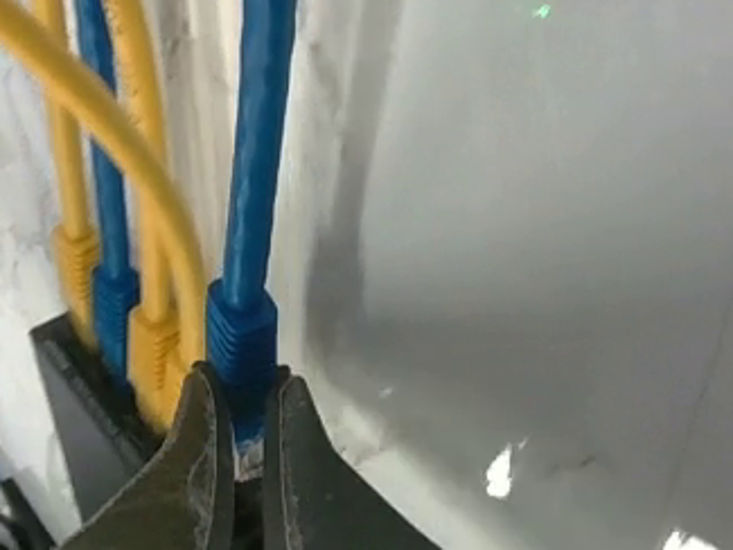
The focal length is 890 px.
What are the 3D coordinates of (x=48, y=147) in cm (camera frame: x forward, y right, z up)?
(22.4, -8.3, 3.3)

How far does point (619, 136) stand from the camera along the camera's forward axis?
8.7 cm

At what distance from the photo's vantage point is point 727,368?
89mm

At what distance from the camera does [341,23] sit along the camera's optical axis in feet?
0.36

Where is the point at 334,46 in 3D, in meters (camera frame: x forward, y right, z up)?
(0.114, -0.004, 0.029)

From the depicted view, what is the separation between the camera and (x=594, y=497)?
11.4 centimetres

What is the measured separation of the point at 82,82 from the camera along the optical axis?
0.355 ft

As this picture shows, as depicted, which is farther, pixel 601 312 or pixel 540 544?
pixel 540 544

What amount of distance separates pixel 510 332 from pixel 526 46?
37 millimetres

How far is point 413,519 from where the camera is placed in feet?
0.50

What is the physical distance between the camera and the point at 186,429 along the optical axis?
0.372 ft

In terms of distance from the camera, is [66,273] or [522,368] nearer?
[522,368]

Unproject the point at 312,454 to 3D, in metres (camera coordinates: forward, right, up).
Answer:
(0.105, -0.007, -0.021)

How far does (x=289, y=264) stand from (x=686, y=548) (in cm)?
7.4

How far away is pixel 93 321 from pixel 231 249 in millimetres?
85

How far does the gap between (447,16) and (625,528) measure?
0.213ft

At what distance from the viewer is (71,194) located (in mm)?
182

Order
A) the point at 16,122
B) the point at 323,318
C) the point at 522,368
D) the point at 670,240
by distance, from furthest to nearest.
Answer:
the point at 16,122, the point at 323,318, the point at 522,368, the point at 670,240

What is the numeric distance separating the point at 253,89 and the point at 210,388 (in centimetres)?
4.7

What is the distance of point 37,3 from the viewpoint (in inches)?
5.98

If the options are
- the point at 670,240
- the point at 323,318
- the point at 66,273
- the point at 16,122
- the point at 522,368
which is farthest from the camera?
the point at 16,122

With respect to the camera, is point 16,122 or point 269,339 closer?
point 269,339

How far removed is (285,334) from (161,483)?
6.8cm
